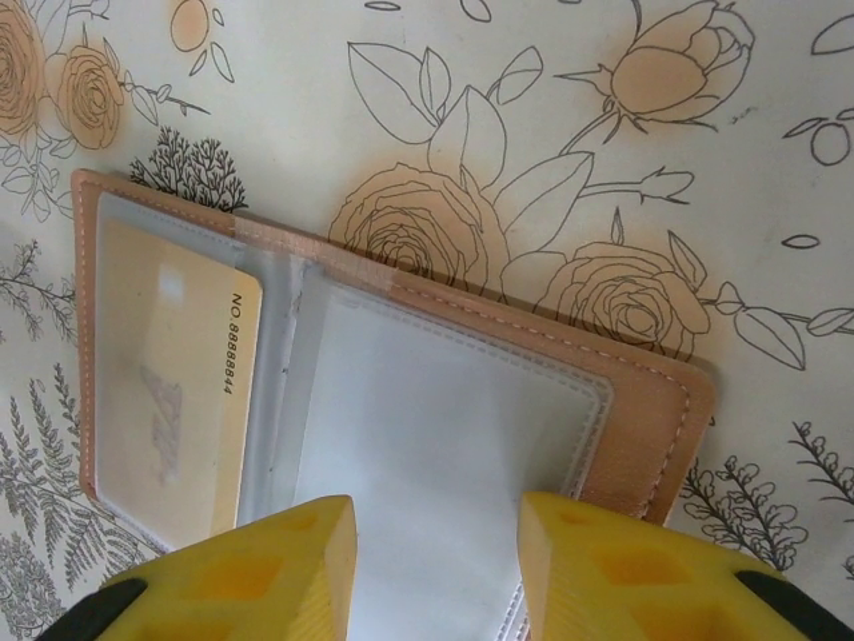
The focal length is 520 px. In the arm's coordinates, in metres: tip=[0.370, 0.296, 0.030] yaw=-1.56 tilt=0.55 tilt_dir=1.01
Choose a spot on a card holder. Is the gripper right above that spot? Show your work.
Card holder: at (422, 399)
Going straight down, the gripper lands at: (460, 494)
Gap right in the picture ≈ -0.008 m
Gap up in the picture ≈ 0.019 m
Picture right, in the arm's axes = (cos(yaw), sin(yaw)) = (cos(-1.56), sin(-1.56)) = (0.011, -1.000)
Picture up, in the arm's axes = (-sin(yaw), cos(yaw)) = (1.000, 0.011)
Move = gap right × picture right + gap up × picture up = -0.008 × (0.011, -1.000) + 0.019 × (1.000, 0.011) = (0.019, 0.008) m
Goal = tip + move = (0.370, 0.296) + (0.019, 0.008) = (0.389, 0.304) m
Distance to move = √(0.019² + 0.008²) = 0.021 m
Lined up (within 0.02 m)? 0.021 ≥ 0.02, so no
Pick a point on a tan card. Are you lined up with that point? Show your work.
Tan card: at (176, 326)
Going straight down, the gripper lands at: (460, 494)
Gap right in the picture ≈ -0.075 m
Gap up in the picture ≈ 0.030 m
Picture right, in the arm's axes = (cos(yaw), sin(yaw)) = (cos(-1.56), sin(-1.56)) = (0.011, -1.000)
Picture up, in the arm's axes = (-sin(yaw), cos(yaw)) = (1.000, 0.011)
Move = gap right × picture right + gap up × picture up = -0.075 × (0.011, -1.000) + 0.030 × (1.000, 0.011) = (0.029, 0.075) m
Goal = tip + move = (0.370, 0.296) + (0.029, 0.075) = (0.399, 0.371) m
Distance to move = √(0.029² + 0.075²) = 0.080 m
Lined up (within 0.02 m)? 0.080 ≥ 0.02, so no
